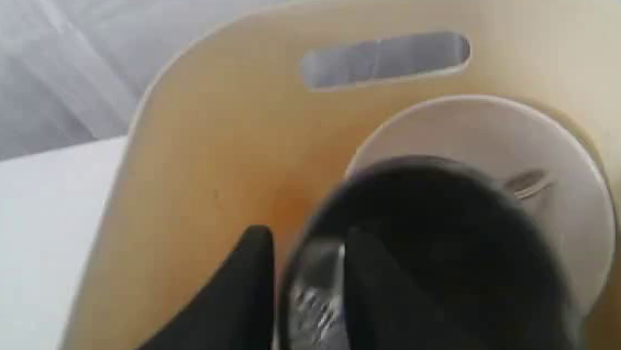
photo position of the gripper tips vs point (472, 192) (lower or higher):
lower
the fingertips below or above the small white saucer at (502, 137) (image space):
below
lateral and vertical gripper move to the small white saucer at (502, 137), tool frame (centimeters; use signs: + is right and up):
8.8, -2.0
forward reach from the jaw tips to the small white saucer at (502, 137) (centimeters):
12.4
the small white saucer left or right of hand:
right
